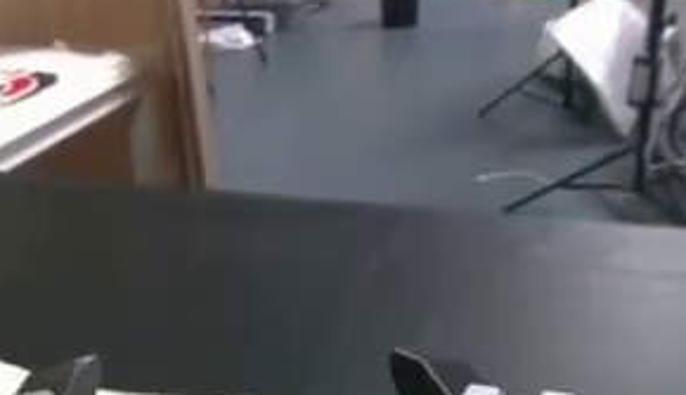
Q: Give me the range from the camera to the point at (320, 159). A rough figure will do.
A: 305 centimeters.
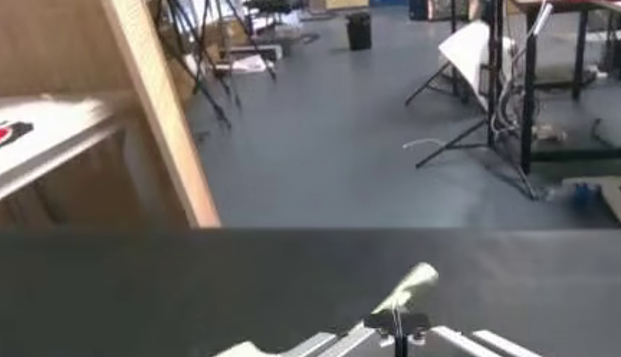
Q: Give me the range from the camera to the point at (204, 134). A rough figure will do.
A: 332 centimeters.
